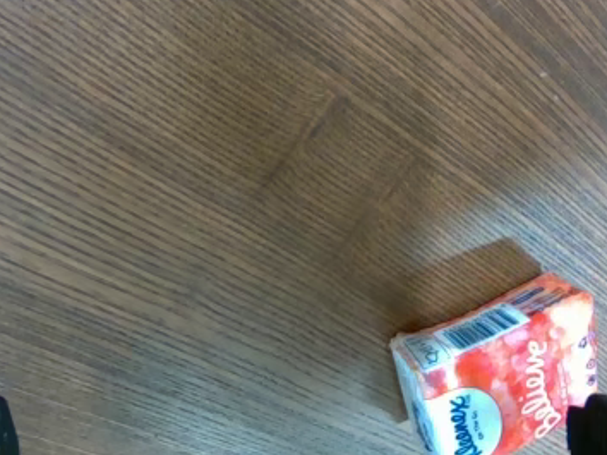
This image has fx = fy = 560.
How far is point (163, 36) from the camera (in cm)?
15.2
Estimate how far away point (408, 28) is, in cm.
17.2
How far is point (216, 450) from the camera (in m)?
0.21
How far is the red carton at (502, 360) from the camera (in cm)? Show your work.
Real span ≈ 5.2 cm
Edge pixels: (480, 308), (535, 438)
Apparent span = sqrt((535 - 480)^2 + (438 - 308)^2) = 141 px
Distance from the camera = focal length * real span / apparent span = 560 * 5.2 / 141 = 20.7 cm
